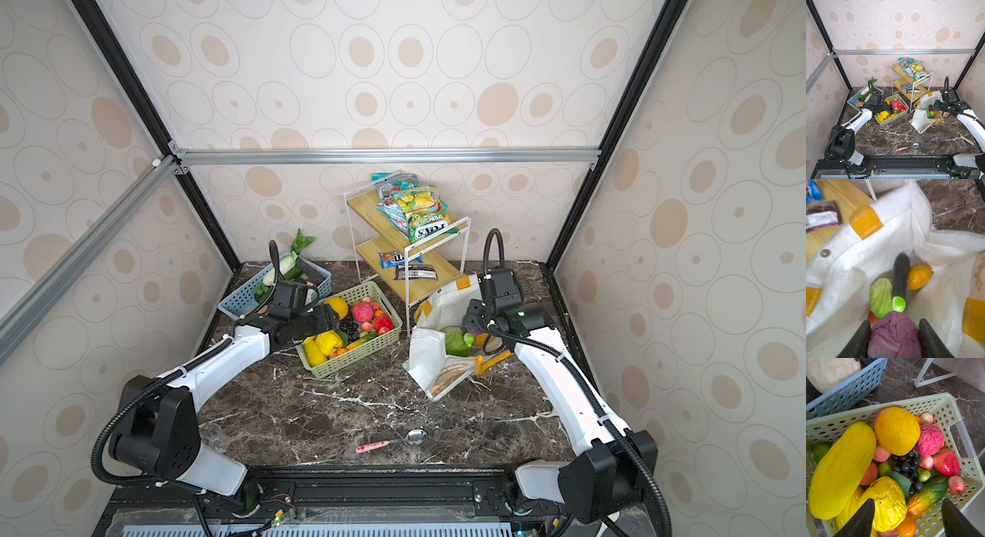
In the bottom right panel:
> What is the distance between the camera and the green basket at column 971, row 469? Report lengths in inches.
8.2 inches.
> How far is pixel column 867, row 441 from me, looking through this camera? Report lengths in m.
0.142 meters.
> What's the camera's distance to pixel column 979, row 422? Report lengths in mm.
350 millimeters.
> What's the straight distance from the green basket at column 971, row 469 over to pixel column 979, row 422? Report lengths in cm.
24.9 centimeters.
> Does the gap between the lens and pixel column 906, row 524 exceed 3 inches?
Yep.
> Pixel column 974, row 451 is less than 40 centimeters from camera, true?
Yep.
